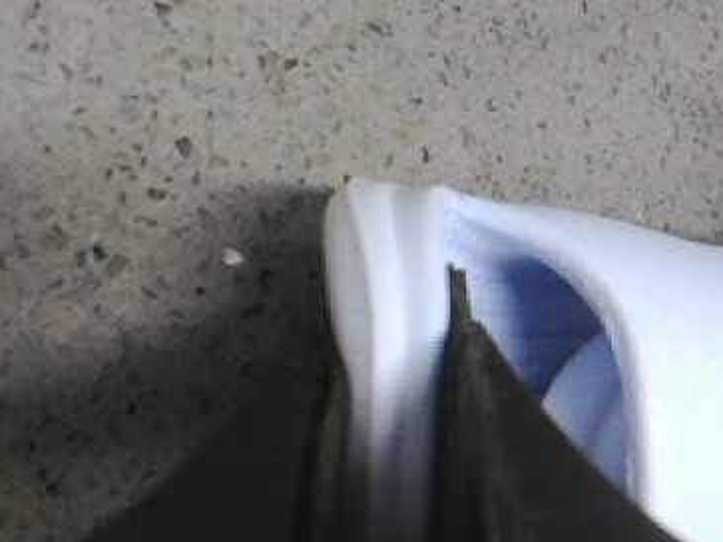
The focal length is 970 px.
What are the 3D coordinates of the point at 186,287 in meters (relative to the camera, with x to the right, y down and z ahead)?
(-0.025, 0.002, 0.143)

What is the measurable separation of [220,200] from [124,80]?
0.023m

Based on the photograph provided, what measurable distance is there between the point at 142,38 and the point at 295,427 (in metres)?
0.078

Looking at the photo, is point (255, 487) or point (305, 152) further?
point (305, 152)

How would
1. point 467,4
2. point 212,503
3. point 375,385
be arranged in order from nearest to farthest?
point 212,503 → point 375,385 → point 467,4

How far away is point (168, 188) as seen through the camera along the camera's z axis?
145 millimetres

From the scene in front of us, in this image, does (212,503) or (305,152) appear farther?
(305,152)

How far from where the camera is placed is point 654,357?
0.151m

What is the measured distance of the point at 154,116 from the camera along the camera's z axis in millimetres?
146

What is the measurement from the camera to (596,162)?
0.202 metres

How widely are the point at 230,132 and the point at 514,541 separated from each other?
9.4 centimetres

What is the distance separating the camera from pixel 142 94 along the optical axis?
14.5 cm

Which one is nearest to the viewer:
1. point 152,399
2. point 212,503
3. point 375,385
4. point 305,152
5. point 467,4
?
point 212,503

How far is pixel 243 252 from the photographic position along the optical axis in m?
0.150

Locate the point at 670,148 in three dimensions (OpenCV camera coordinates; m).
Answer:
(0.070, -0.028, 0.218)

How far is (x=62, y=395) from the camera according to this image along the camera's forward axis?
0.131m

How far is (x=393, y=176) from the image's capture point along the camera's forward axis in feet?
0.557

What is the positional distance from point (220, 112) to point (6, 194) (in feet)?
0.117

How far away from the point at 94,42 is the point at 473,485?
89 mm

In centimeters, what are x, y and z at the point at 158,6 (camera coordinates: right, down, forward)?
(-3.2, -4.1, 15.0)

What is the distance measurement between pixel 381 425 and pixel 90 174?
0.056 meters

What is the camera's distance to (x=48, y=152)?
0.444 ft

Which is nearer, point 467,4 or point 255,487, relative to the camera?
point 255,487
